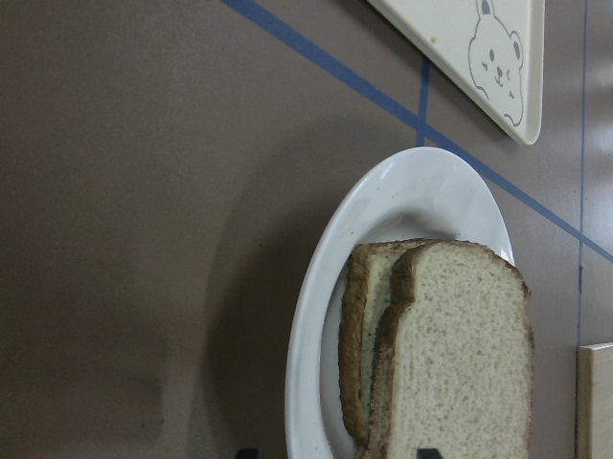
Based on this photo, what's the distance between the spot at (274, 194) and the spot at (205, 122)? [cm] I get 4.5 centimeters.
Quick one: the spot at (283, 123) nearer the lens than the spot at (205, 122)? no
depth from camera for the spot at (523, 387)
[cm] Roughly 25.2 centimeters from the viewpoint.
